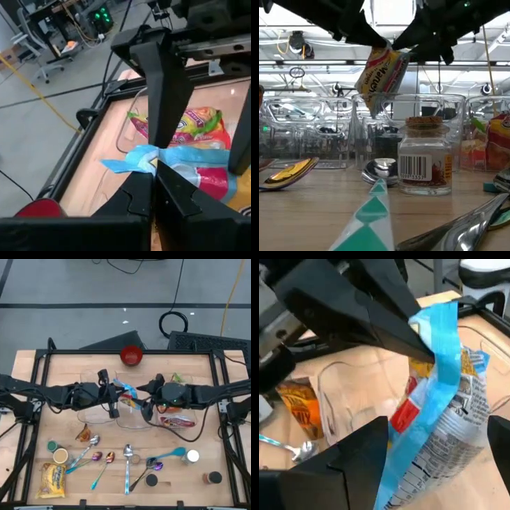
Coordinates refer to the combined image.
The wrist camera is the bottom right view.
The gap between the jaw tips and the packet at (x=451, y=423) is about 0.007 m.
